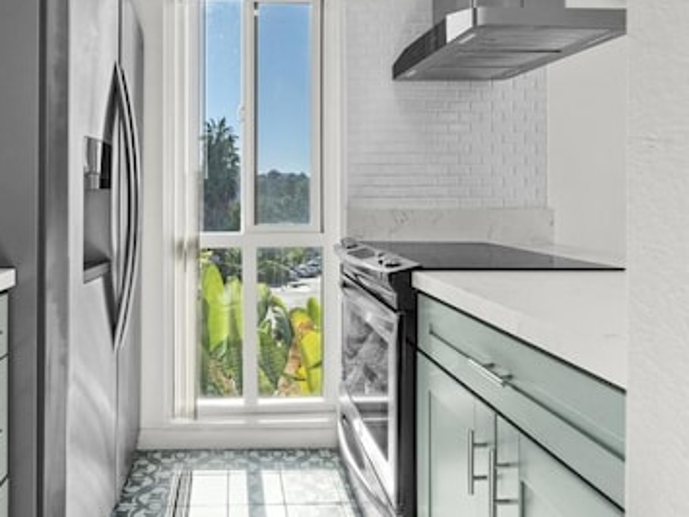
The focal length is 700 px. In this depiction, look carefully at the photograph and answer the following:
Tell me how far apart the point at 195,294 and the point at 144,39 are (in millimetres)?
1145

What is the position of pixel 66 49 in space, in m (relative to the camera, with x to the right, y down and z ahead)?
(-0.72, -0.54, 1.73)

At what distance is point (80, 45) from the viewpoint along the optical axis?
180cm

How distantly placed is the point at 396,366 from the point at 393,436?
0.20 meters

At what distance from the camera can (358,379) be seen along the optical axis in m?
2.57

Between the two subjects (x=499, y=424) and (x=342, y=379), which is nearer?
(x=499, y=424)

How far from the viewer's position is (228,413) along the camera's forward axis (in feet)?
10.4

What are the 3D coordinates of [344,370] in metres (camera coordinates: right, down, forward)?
(-0.01, 0.43, 2.79)

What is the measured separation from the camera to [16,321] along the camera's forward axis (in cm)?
174

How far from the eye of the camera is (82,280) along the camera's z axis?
188 cm

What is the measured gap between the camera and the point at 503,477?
141cm

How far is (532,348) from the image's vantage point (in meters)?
1.26

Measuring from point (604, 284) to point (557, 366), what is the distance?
57 centimetres

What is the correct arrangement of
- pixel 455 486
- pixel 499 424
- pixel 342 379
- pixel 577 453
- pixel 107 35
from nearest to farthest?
1. pixel 577 453
2. pixel 499 424
3. pixel 455 486
4. pixel 107 35
5. pixel 342 379

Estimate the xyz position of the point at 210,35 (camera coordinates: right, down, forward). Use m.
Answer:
(-0.61, -1.01, 3.08)

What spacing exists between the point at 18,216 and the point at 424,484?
128 centimetres

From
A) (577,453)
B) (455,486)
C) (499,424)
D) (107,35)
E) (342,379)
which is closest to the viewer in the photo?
(577,453)

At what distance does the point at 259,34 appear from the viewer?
10.2 ft

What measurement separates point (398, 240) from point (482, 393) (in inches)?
69.5

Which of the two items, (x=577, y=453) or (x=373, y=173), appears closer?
(x=577, y=453)

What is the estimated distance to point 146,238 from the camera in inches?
118

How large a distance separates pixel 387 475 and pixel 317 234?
1352 millimetres
